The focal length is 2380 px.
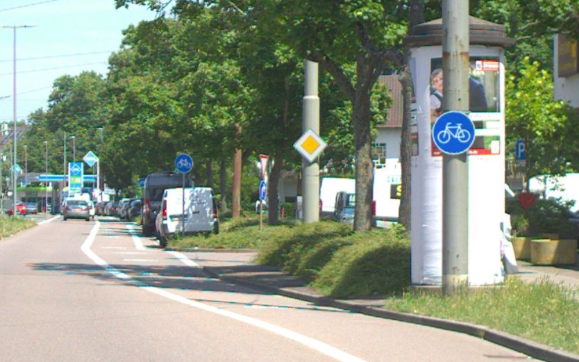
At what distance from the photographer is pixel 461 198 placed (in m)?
35.2

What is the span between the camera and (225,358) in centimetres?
2366

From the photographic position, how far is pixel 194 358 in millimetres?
23577

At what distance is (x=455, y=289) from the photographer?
35.2 meters

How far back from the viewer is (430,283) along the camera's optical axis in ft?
122

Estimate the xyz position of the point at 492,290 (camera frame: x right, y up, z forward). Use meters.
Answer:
(2.96, -1.58, 34.88)

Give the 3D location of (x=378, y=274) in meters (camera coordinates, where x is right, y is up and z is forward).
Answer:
(1.39, -1.45, 37.58)

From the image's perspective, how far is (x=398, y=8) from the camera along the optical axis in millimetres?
39558

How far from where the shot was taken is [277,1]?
1762 inches

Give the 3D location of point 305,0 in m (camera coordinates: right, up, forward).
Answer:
(0.28, 3.11, 41.50)

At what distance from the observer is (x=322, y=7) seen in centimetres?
4152

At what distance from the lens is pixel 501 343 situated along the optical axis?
27769 millimetres
